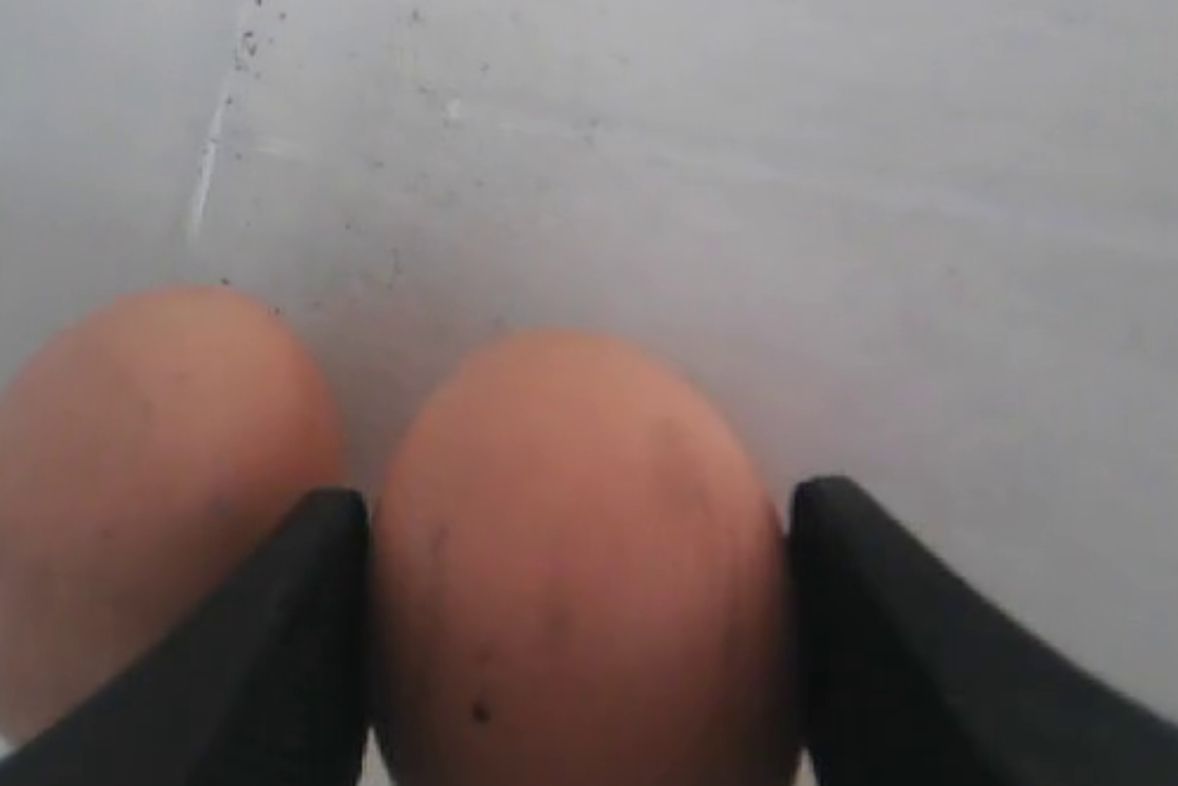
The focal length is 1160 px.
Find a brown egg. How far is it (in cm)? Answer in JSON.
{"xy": [579, 624], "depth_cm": 9.3}
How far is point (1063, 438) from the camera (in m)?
0.12
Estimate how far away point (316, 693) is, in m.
0.10
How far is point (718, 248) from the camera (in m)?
0.14
